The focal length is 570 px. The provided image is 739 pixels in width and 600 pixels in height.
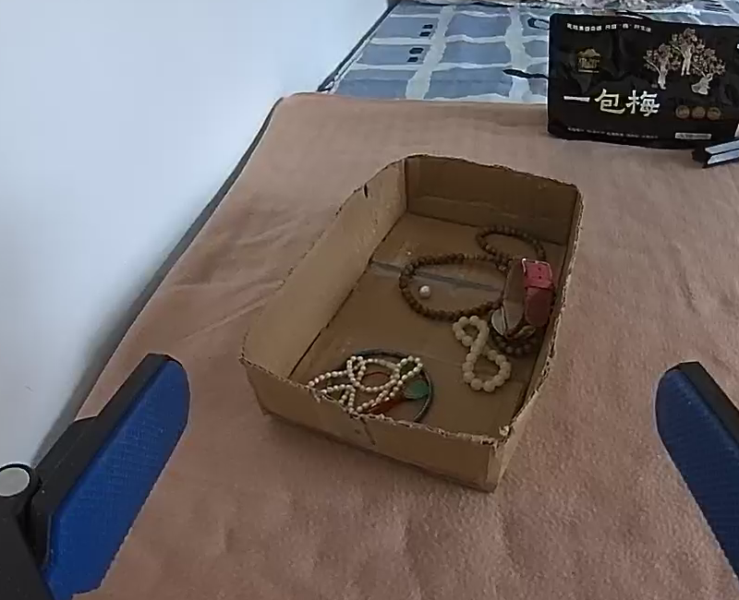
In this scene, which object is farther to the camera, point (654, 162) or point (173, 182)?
point (654, 162)

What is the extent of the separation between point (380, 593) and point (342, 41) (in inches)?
35.60

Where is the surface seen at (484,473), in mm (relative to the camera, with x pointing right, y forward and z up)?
(61, 300, -97)

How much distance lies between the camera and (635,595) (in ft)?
0.844

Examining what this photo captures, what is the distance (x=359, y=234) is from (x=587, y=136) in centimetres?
33.3

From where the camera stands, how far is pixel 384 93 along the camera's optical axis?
78.4cm

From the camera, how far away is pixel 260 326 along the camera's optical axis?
1.182 ft

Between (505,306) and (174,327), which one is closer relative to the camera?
(505,306)

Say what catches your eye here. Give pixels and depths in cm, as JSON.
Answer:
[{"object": "cardboard box", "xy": [322, 265], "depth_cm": 41.9}]

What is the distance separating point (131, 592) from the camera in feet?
0.943

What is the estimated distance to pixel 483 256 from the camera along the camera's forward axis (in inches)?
17.85

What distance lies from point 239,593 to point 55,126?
333 millimetres

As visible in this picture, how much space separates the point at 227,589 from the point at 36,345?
21.8 centimetres

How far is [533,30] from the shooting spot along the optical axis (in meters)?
0.975

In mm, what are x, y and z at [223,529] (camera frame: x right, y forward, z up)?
(-90, 320, -142)

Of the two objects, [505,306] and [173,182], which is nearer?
[505,306]

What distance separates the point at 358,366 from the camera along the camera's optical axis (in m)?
0.390

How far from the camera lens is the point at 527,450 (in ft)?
1.117
